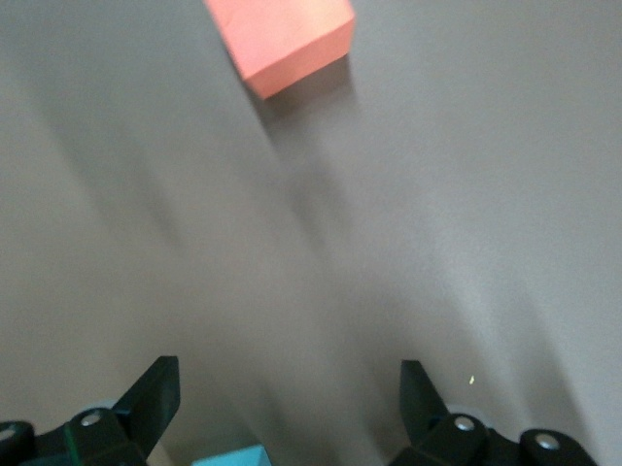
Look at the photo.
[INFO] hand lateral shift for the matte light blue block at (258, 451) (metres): left: 0.031
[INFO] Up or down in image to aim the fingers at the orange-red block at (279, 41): up
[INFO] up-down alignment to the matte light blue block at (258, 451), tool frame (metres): down: 0.107
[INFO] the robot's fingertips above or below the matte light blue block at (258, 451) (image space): above
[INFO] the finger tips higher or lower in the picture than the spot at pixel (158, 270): lower
